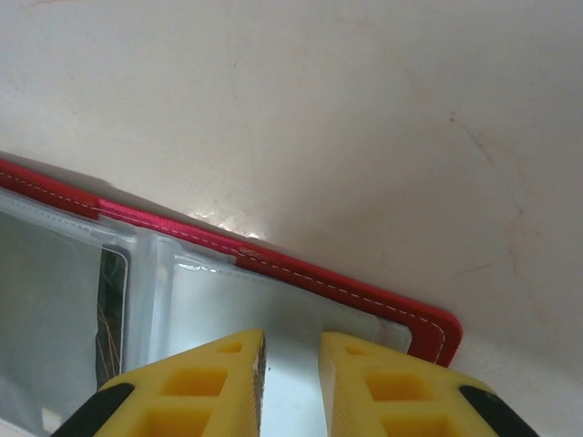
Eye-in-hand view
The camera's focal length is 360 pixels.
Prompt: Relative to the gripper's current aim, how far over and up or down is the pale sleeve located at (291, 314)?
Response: Left 0.1 centimetres; up 0.6 centimetres

